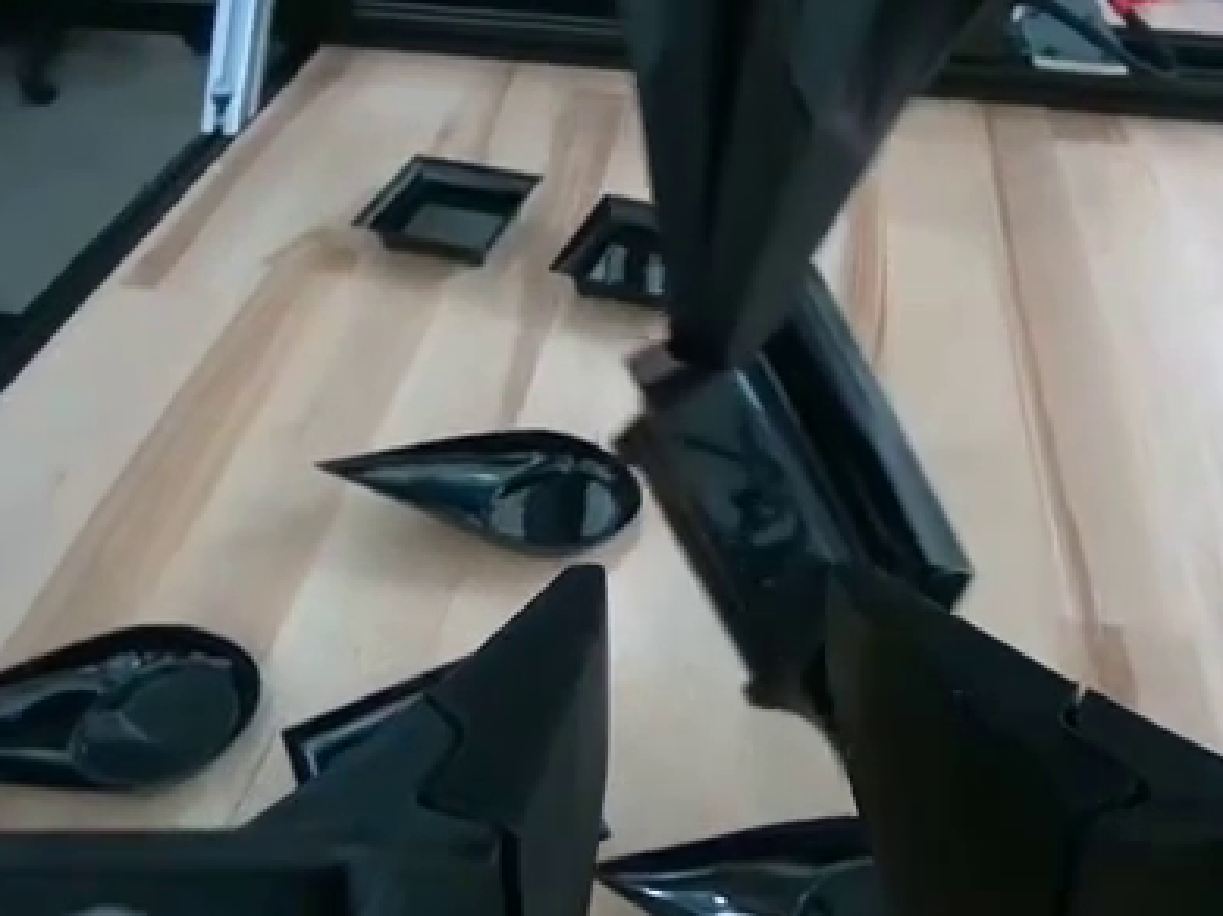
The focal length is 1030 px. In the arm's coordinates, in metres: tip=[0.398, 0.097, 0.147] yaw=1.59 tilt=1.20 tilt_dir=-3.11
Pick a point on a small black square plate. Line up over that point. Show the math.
Small black square plate: pixel (443, 211)
Spot straight below the gripper: below the image
Error right in the image ≈ -0.103 m
Error up in the image ≈ 0.332 m
Image right, in the arm's axes = (cos(yaw), sin(yaw)) = (cos(1.59), sin(1.59)) = (-0.019, 1.000)
Image up, in the arm's axes = (-sin(yaw), cos(yaw)) = (-1.000, -0.019)
Move = error right × image right + error up × image up = -0.103 × (-0.019, 1.000) + 0.332 × (-1.000, -0.019) = (-0.330, -0.109) m
Goal = tip + move = (0.398, 0.097) + (-0.330, -0.109) = (0.068, -0.012) m
Length of the move = √((-0.330)² + (-0.109)²) = 0.348 m
Lined up before moving (within 0.02 m)? 0.348 ≥ 0.02, so no
